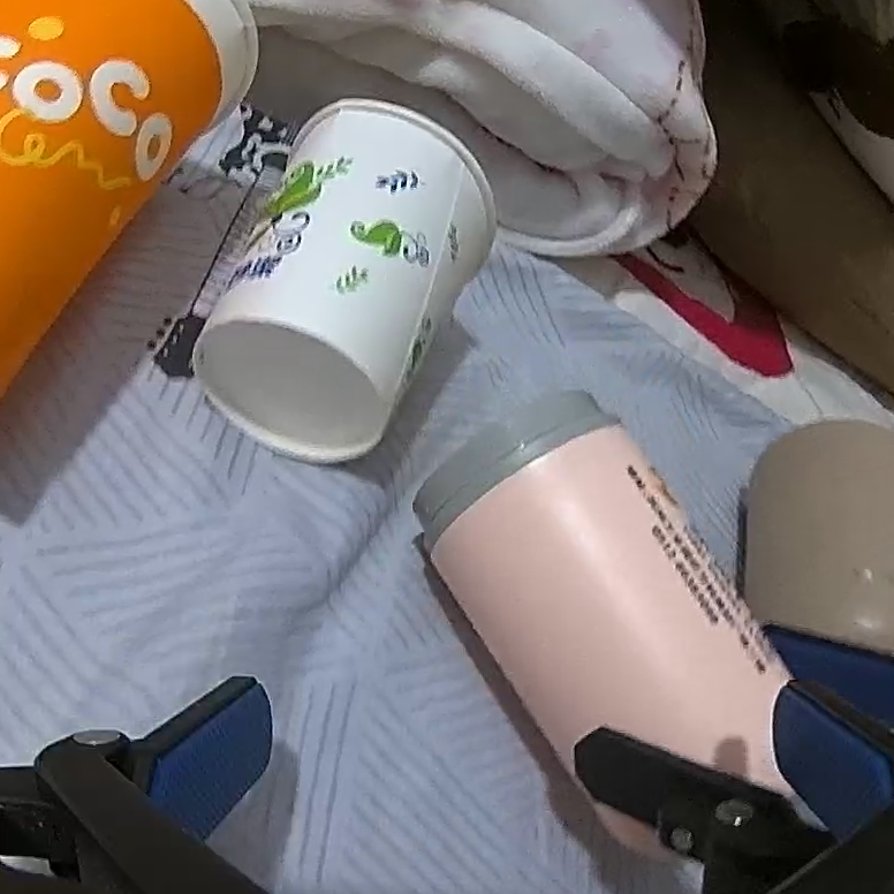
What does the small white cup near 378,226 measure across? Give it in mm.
54 millimetres

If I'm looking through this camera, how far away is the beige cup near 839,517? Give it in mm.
283 millimetres

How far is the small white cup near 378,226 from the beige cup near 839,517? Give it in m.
0.182 metres

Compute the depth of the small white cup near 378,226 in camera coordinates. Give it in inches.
8.0 inches

